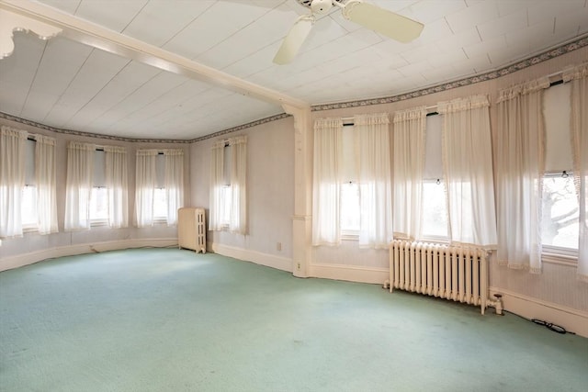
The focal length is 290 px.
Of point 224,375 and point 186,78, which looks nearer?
point 224,375

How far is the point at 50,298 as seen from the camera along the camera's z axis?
138 inches

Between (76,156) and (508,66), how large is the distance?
748cm

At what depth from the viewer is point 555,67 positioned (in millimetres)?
2715

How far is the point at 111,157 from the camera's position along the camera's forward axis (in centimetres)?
654

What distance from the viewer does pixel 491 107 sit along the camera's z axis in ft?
10.5

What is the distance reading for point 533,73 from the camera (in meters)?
2.88

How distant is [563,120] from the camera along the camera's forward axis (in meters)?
2.67

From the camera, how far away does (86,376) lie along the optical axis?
2.02 metres

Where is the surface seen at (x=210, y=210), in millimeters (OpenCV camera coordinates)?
(-1809, 320, 6266)

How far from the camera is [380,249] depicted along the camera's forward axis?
397cm

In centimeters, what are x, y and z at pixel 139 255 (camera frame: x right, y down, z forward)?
(-320, 124, 596)

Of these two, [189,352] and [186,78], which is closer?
[189,352]

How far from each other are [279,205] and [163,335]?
2.81m

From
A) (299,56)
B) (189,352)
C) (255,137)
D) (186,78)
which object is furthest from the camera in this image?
(255,137)

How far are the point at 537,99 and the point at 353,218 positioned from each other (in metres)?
2.44

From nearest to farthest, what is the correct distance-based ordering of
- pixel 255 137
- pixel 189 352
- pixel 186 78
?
1. pixel 189 352
2. pixel 186 78
3. pixel 255 137

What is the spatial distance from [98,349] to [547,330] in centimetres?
396

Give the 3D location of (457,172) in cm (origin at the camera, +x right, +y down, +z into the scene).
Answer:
(192, -28, 338)

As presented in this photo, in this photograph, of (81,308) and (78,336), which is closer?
(78,336)

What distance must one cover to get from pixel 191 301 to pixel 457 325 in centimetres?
286

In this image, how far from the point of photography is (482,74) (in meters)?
3.22

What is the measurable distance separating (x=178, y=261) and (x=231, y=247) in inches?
40.1
